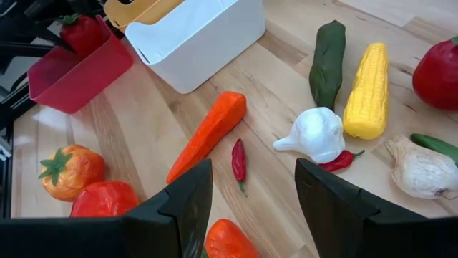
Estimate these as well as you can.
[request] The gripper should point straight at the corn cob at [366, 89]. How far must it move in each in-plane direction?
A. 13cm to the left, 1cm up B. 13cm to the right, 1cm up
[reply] B.
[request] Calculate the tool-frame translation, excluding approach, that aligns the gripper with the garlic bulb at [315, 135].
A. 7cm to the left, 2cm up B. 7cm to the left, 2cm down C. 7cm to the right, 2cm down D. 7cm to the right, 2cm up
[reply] C.
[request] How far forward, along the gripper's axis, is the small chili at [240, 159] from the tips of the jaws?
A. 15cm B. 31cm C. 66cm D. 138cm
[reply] A.
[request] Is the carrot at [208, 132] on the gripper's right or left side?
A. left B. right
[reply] A.
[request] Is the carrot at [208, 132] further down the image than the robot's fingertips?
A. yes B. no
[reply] B.
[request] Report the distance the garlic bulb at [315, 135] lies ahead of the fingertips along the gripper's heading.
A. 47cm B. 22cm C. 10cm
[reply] C.
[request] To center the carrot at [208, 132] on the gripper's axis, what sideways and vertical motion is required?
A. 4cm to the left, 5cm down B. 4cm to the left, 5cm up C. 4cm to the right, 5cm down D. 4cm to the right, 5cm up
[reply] A.
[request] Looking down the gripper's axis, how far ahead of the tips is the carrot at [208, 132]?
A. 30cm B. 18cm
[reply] B.
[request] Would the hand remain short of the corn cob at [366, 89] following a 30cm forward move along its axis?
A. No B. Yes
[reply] A.
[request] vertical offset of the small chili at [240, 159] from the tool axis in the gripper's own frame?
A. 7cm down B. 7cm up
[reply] A.
